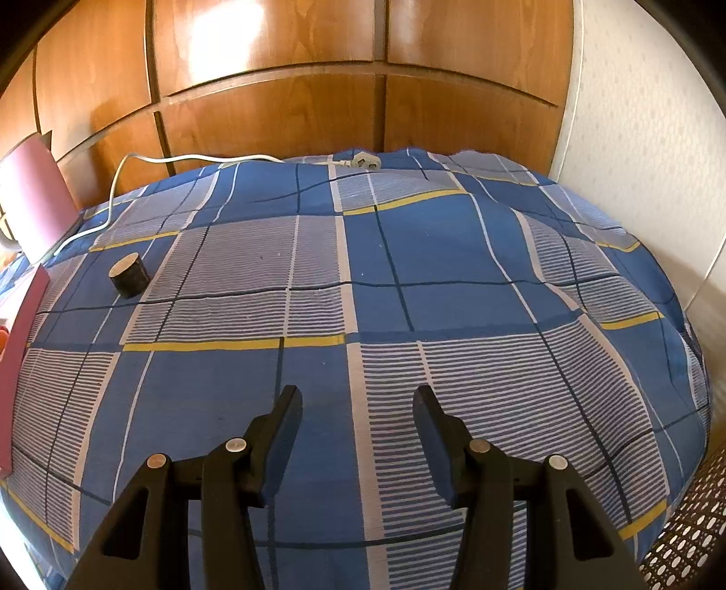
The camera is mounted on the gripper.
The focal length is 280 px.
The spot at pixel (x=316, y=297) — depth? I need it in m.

about 0.188 metres

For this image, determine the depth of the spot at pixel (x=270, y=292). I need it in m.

about 0.192 metres

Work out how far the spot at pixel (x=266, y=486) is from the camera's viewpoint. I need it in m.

about 0.063 metres

